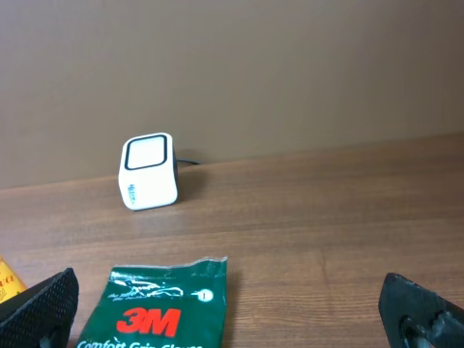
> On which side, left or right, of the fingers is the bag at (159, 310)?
left
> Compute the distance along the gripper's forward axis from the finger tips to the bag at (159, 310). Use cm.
14.8 cm
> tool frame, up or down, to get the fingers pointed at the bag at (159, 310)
down
